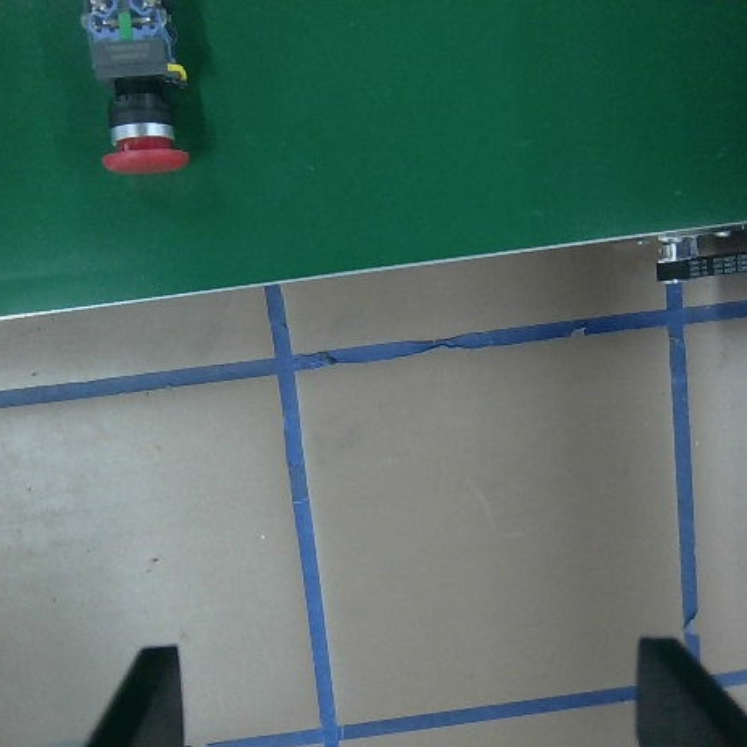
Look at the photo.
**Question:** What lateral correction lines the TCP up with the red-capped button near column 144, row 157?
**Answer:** 4.2 inches left

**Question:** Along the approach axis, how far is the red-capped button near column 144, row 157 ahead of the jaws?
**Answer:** 7.8 inches

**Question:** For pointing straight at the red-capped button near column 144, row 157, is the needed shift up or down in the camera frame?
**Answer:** up

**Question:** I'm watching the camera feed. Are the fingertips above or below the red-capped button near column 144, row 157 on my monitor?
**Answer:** below

